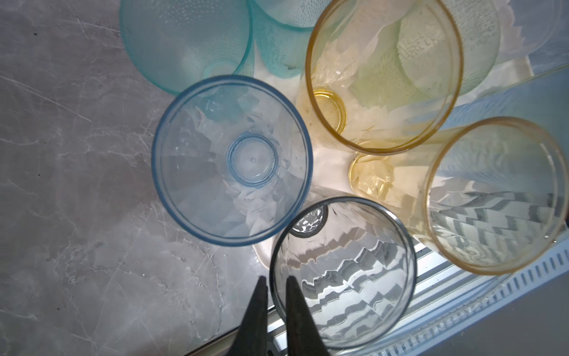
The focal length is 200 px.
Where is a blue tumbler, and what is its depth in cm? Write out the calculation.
Location: (197, 172)
Edges: (151, 160), (312, 160)
Apparent size = 312 − 151 = 161 px
Actual size ≈ 8.3 cm
Distance = focal length × actual size / apparent size = 200 × 8.3 / 161 = 10.3 cm
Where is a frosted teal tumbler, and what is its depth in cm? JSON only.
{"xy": [184, 40], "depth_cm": 12.2}
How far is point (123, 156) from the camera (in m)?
0.241
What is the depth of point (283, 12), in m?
0.122
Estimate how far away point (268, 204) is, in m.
0.108
